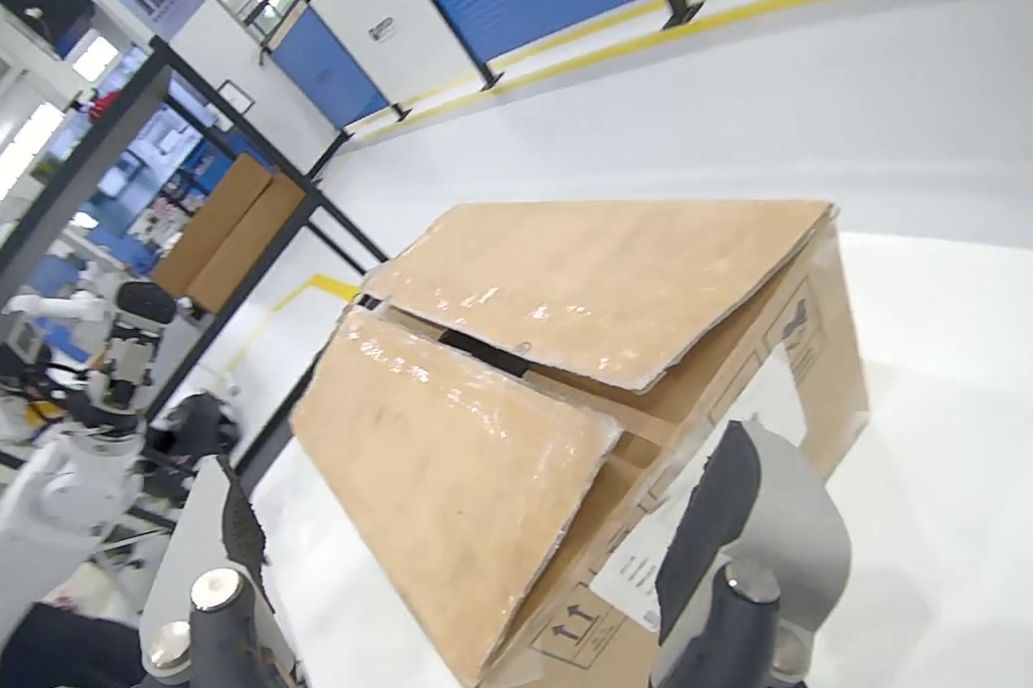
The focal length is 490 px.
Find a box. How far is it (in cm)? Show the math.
Pixel: (512, 430)
Opposite edges: (409, 607), (741, 202)
Span in pixels = √((741 − 409)² + (607 − 202)²) = 524 px
Physical span ≈ 22.7 cm
Distance = focal length × physical span / span in pixels = 490 × 22.7 / 524 = 21.2 cm
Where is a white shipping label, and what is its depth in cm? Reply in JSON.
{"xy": [624, 581], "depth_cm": 20.0}
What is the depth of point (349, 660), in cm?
46.9
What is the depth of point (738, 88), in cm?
150.2
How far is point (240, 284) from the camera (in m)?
0.921
